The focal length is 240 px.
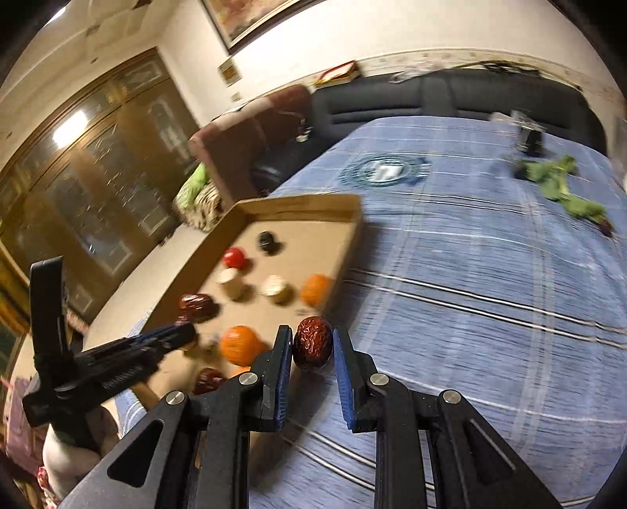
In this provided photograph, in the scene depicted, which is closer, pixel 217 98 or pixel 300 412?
pixel 300 412

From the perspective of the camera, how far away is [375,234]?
0.271 meters

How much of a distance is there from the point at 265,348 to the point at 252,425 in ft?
0.493

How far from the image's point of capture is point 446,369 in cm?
14.7

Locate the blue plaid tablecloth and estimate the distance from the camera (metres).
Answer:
[490, 274], 0.179 metres

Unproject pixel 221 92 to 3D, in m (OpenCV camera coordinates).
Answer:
(-1.016, -2.063, 2.094)

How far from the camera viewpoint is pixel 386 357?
17.3cm

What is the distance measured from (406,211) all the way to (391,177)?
9.8 cm

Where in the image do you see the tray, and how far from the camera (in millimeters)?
[349,251], 233 millimeters

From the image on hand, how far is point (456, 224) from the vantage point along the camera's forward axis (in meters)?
0.234

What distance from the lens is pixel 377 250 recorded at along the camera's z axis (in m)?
0.254

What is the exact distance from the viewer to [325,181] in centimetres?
40.6

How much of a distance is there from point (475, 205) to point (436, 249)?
0.323 feet

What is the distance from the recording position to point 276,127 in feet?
4.750

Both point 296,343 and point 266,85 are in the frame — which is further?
point 266,85

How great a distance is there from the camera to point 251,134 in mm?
1368

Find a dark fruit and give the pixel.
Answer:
(606, 226)

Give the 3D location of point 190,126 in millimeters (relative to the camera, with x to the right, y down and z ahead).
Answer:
(-1708, -2071, 2697)

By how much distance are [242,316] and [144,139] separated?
11.235 feet

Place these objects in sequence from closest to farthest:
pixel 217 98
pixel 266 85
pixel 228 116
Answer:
pixel 228 116 < pixel 266 85 < pixel 217 98
